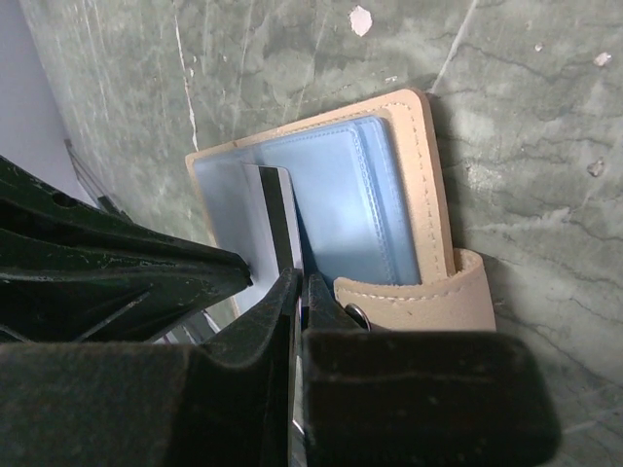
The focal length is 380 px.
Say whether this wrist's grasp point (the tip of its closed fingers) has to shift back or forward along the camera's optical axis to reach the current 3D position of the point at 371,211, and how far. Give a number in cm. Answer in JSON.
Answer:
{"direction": "back", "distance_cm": 3.7}

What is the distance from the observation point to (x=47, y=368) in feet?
0.104

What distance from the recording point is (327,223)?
0.131 metres

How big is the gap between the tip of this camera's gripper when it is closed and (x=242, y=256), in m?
0.057

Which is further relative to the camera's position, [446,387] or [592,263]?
[592,263]

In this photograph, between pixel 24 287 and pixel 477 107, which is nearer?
pixel 477 107

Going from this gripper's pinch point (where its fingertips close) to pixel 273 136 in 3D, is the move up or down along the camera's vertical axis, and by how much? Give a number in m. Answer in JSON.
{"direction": "up", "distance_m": 0.052}

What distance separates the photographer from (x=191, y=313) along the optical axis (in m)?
0.179

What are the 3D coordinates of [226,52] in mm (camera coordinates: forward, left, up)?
(150, 36, 71)

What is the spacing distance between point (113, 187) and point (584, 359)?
1.564ft

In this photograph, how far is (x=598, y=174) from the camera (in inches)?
2.69

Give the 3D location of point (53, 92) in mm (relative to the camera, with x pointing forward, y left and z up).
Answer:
(558, 392, 203)

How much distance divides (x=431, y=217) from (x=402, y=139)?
21mm

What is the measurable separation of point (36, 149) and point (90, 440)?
0.729 meters

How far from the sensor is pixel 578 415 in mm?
88

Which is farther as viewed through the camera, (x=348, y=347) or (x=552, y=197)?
(x=552, y=197)

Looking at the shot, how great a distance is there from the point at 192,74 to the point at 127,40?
9.0cm

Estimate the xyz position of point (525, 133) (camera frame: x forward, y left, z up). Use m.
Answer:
(0.076, -0.041, 0.019)

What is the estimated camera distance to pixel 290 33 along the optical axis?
11.8 cm

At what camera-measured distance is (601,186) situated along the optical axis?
6.9cm

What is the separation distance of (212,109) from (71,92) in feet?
1.222

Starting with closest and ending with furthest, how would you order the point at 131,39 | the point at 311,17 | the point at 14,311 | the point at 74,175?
the point at 311,17 < the point at 14,311 < the point at 131,39 < the point at 74,175

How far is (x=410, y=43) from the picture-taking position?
88 mm

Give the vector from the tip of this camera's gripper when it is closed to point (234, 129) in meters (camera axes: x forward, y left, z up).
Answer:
(0.018, 0.034, 0.061)

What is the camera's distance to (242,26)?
0.446 feet

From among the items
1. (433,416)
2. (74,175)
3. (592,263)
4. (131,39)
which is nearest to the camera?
(433,416)

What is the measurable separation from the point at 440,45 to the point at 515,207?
0.039 metres
